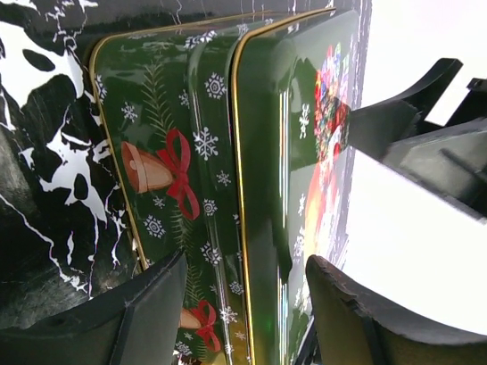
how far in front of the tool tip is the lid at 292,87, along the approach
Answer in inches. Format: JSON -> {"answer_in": 0.5}
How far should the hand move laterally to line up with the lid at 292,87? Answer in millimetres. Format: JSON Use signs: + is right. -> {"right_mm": 14}
